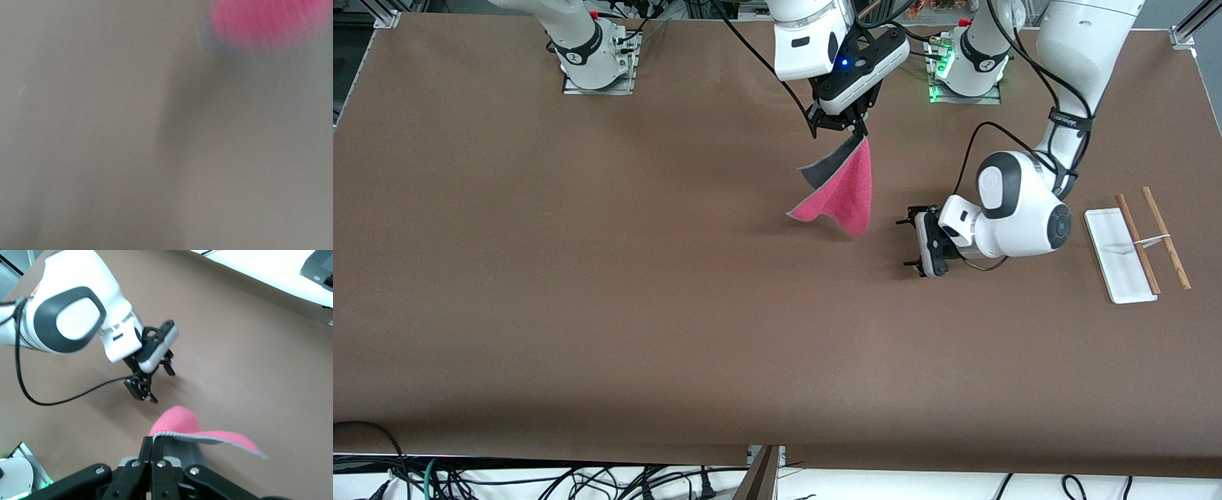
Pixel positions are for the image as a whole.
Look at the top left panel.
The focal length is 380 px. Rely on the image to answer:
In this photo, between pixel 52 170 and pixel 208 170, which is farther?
pixel 208 170

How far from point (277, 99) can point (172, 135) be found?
108 mm

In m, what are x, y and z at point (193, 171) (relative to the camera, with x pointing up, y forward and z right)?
(-0.033, 0.273, 0.019)

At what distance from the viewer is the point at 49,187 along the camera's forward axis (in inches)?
9.01

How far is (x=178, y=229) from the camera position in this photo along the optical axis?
10.08 inches

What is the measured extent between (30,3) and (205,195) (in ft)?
0.595

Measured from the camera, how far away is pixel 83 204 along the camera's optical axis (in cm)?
23.4

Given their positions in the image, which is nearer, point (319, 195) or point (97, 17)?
point (97, 17)

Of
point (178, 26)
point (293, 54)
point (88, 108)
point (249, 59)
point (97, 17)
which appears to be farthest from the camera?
point (293, 54)

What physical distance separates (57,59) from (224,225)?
0.162 metres

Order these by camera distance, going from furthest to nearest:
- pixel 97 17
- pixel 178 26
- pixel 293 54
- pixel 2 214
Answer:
1. pixel 293 54
2. pixel 178 26
3. pixel 97 17
4. pixel 2 214

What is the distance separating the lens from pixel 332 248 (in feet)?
1.003

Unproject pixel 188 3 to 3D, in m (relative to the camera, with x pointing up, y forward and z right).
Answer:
(0.101, 0.317, 0.018)

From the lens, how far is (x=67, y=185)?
23.3cm

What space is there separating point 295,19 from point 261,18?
18 mm

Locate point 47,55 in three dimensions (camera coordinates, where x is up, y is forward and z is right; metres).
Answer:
(0.047, 0.252, -0.080)

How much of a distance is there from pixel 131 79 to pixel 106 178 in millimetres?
74

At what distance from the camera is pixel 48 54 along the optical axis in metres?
0.252

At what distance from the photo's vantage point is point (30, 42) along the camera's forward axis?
249 mm

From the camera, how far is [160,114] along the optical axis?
276mm

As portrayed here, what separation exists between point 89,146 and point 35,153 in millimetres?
34

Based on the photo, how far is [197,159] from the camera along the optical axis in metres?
0.278

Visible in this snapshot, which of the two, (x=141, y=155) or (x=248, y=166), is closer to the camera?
(x=141, y=155)
